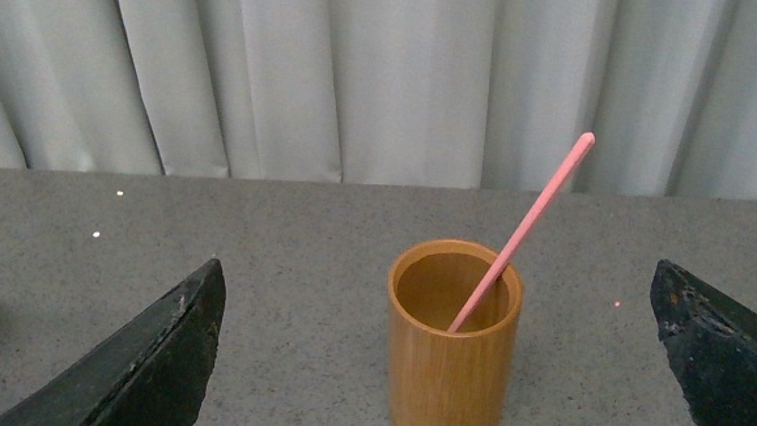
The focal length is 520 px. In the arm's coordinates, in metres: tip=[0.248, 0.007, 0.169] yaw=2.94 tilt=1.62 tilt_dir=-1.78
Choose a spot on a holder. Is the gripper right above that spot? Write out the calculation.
Holder: at (453, 379)
Spot straight below the gripper: below the image
Gap right in the image: about 0.026 m
Gap up in the image: about 0.128 m
Image right, in the arm's axes = (cos(yaw), sin(yaw)) = (cos(2.94), sin(2.94)) = (-0.980, 0.200)
Image up, in the arm's axes = (-sin(yaw), cos(yaw)) = (-0.200, -0.980)
Move = gap right * image right + gap up * image up = 0.026 * (-0.980, 0.200) + 0.128 * (-0.200, -0.980) = (-0.051, -0.120) m
Goal = tip + move = (0.248, 0.007) + (-0.051, -0.120) = (0.197, -0.113) m
Distance to move = sqrt((-0.051)^2 + (-0.120)^2) = 0.130 m
Lined up (within 0.02 m)? 0.130 >= 0.02, so no
